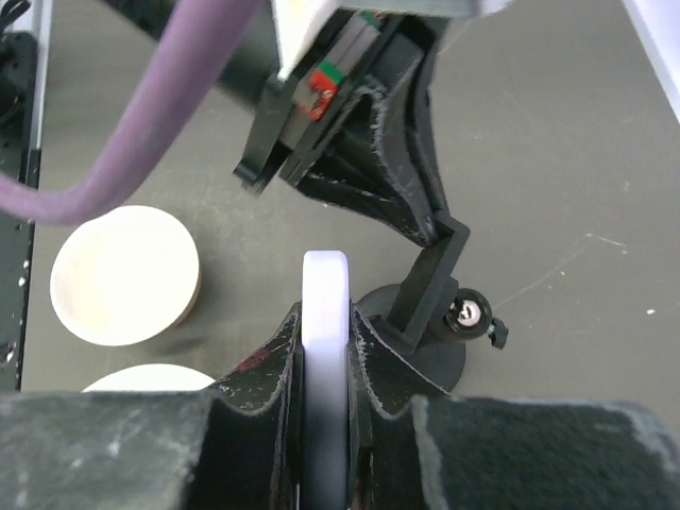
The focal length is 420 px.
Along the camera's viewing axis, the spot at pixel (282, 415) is 6.8 cm out.
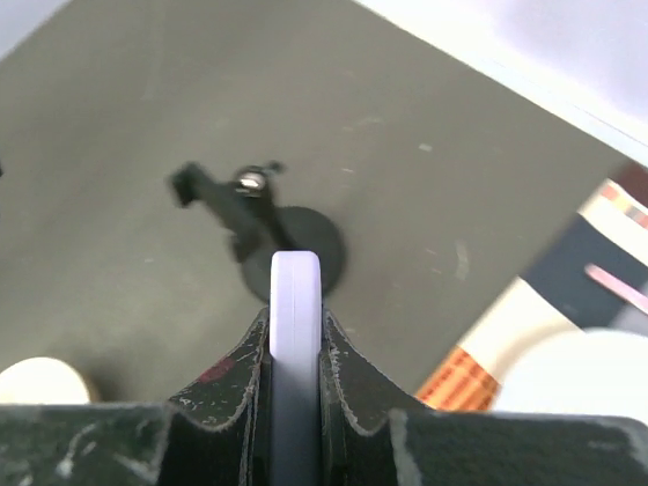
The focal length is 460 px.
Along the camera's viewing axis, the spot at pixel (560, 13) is 46.2 cm out.
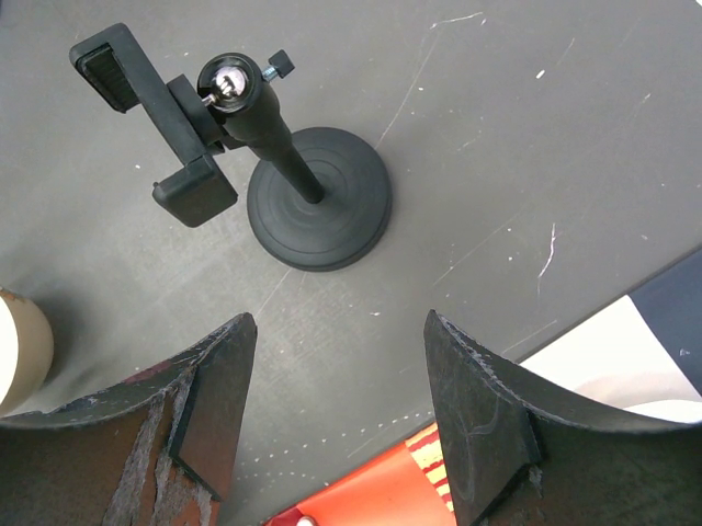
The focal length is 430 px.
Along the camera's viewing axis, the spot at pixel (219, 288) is 34.2 cm out.
